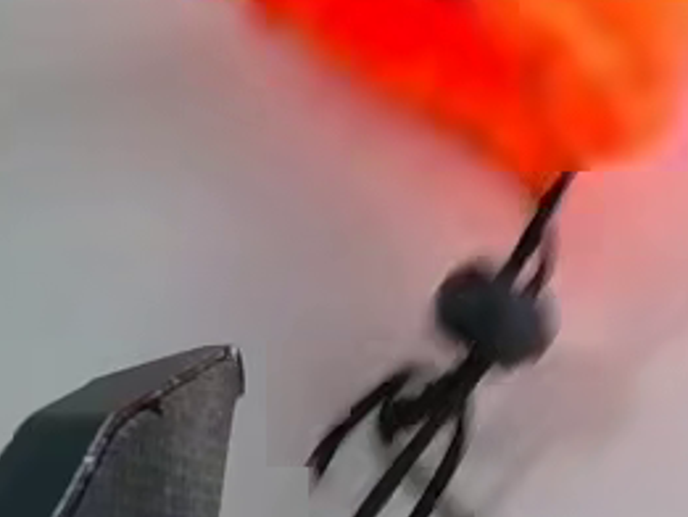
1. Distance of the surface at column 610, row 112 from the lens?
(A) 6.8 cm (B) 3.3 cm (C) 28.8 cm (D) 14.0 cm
(D) 14.0 cm
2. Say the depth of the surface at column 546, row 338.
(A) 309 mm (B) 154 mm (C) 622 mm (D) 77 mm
(B) 154 mm
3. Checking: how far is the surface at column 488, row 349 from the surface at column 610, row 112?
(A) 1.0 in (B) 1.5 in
(B) 1.5 in
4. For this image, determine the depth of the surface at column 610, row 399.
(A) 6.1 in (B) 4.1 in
(A) 6.1 in
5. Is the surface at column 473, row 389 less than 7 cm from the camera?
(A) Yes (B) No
(B) No
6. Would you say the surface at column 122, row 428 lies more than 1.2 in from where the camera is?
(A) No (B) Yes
(B) Yes
